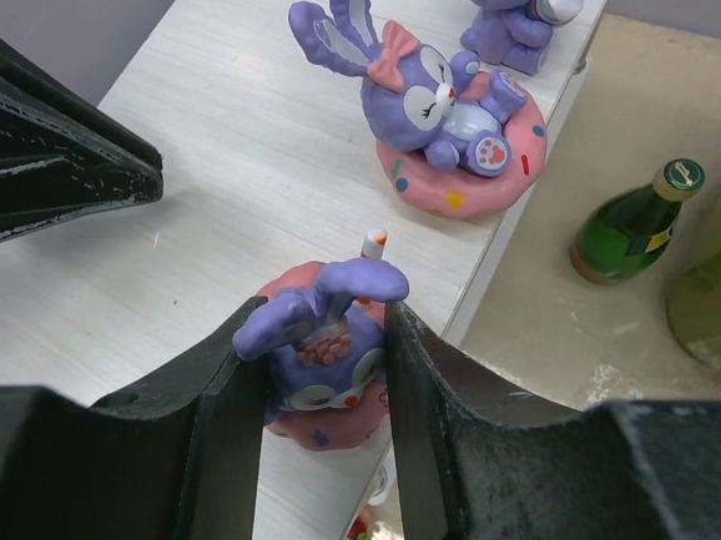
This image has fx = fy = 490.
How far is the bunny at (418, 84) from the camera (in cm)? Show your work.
Physical span ≈ 7.7 cm
Edges: (329, 3), (507, 166)
Span in pixels = √((507 - 329)² + (166 - 3)²) = 241 px
Depth = focal length × physical span / span in pixels = 490 × 7.7 / 241 = 15.7 cm
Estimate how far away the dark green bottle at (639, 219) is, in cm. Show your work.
Physical span ≈ 5.5 cm
Edges: (618, 197), (666, 246)
Span in pixels = √((666 - 618)² + (246 - 197)²) = 69 px
Depth = focal length × physical span / span in pixels = 490 × 5.5 / 69 = 39.1 cm
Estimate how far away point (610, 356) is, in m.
0.475
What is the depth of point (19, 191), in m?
0.170
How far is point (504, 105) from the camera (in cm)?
16.9
